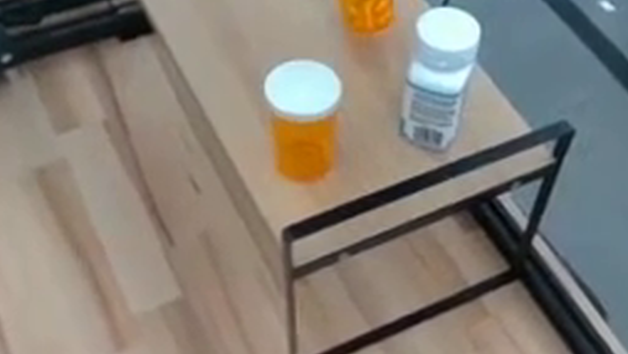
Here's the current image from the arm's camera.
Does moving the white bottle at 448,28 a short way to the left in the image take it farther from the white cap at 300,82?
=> no
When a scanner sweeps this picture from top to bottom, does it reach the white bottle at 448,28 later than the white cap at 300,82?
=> no
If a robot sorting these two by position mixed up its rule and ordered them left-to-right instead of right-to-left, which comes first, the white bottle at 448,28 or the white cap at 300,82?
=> the white cap
